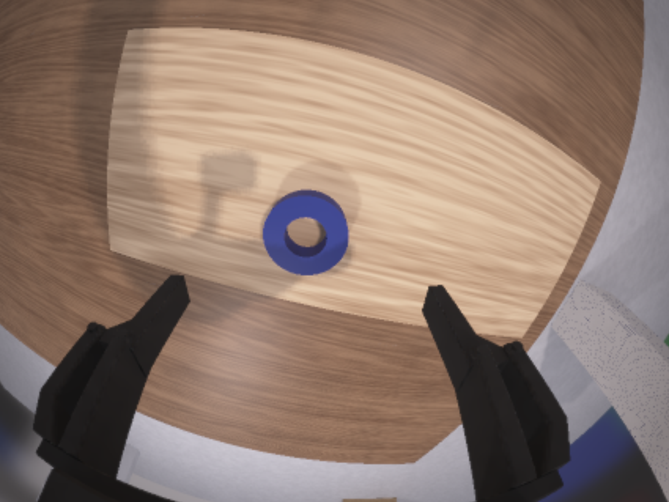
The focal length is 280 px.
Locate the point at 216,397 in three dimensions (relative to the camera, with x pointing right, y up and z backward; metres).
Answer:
(-0.161, -0.203, -0.327)

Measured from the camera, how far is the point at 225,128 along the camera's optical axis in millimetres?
186

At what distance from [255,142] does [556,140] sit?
27.0 centimetres

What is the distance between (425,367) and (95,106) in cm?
44.8

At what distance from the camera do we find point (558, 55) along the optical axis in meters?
0.16

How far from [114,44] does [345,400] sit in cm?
46.5

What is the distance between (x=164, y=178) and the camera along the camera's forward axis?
20.0 cm

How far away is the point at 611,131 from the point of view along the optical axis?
0.18 m

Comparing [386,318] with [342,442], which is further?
[342,442]

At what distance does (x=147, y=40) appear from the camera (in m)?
0.15

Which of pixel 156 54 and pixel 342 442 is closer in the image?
pixel 156 54

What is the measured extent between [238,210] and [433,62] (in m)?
0.19

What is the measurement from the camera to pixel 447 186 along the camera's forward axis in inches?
8.31

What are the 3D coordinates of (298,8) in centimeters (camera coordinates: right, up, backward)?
(-2.5, 17.6, -14.9)

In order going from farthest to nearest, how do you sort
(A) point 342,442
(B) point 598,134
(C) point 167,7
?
(A) point 342,442
(B) point 598,134
(C) point 167,7

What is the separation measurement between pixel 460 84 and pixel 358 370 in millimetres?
302

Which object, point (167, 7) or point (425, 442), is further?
point (425, 442)

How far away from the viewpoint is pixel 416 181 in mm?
209

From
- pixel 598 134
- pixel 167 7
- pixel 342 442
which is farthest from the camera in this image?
pixel 342 442

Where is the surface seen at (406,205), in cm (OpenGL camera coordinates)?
(5.8, 3.6, -21.8)

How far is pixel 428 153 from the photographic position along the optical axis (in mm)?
200

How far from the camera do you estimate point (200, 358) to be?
291 millimetres

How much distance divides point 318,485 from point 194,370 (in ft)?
8.37
